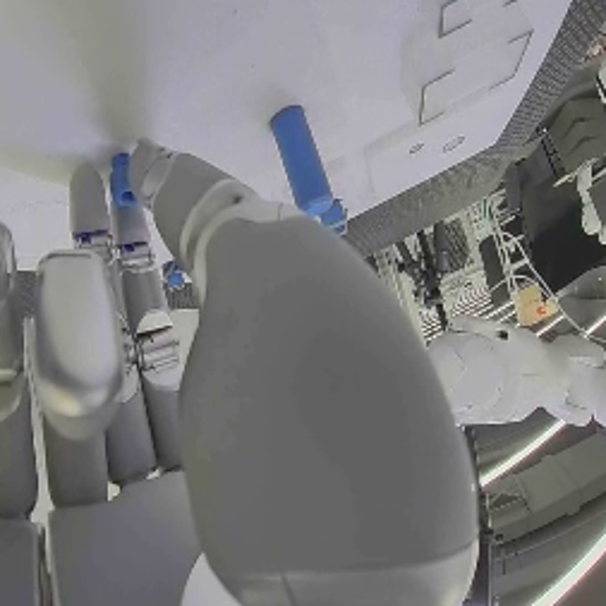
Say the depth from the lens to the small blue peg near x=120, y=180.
~108 mm.
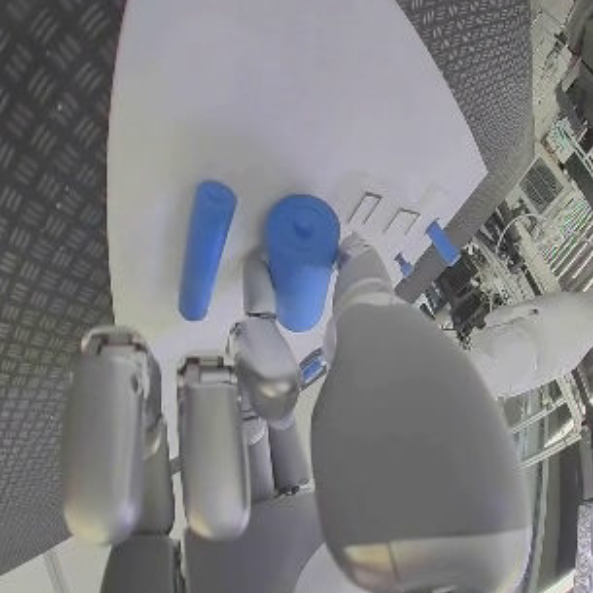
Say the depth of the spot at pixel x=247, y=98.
~85 mm.
